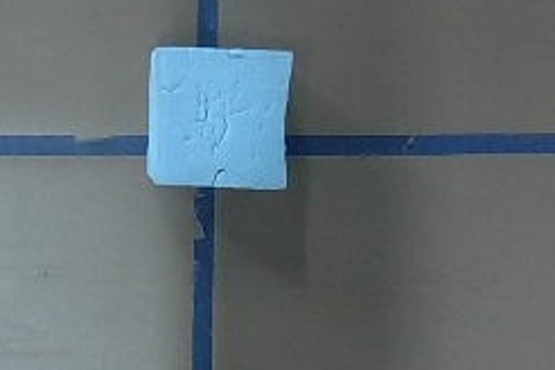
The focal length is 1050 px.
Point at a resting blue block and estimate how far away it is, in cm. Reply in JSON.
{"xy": [217, 100], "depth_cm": 45.1}
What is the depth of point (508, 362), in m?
0.531
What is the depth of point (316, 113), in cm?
51.0
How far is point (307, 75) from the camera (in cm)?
50.7
